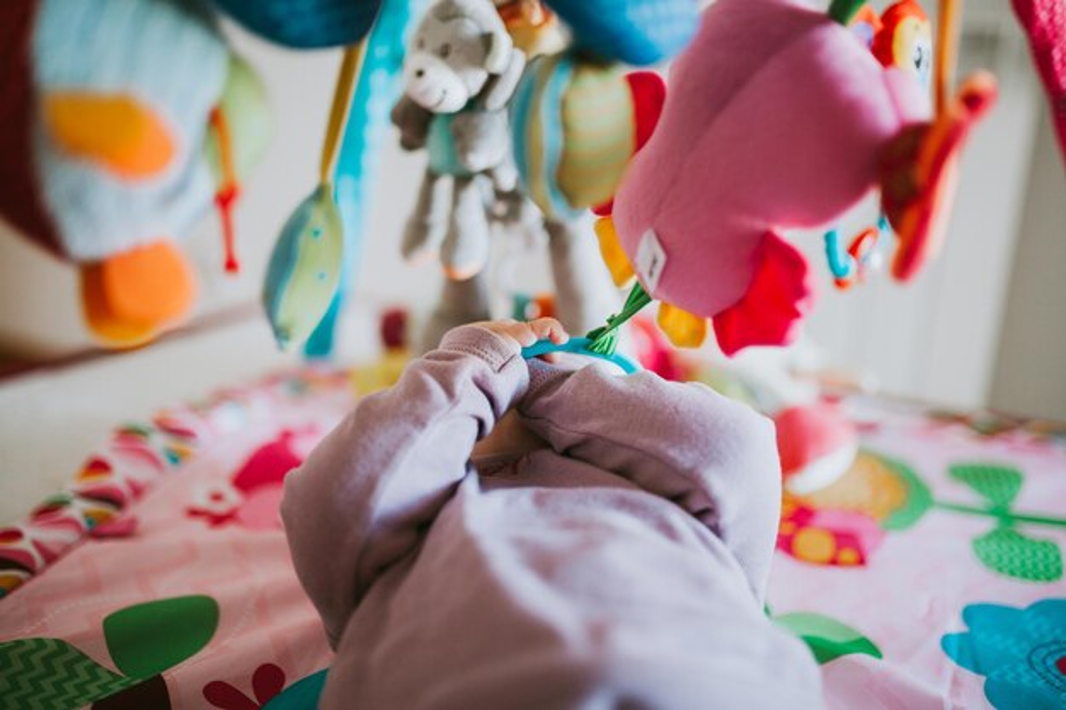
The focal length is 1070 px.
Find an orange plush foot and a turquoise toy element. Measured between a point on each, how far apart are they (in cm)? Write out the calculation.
Orange plush foot: at (928, 174), depth ≈ 44.1 cm
Turquoise toy element: at (303, 268), depth ≈ 55.1 cm
Offset across the image ≈ 28.3 cm
Depth offset = 55.1 - 44.1 = 11.0 cm
Straight-line distance = sqrt(offset across the image^2 + depth offset^2) = sqrt(28.3^2 + 11.0^2) = 30.4 cm
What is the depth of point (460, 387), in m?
0.535
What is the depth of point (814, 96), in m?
0.475
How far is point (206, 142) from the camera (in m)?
0.454
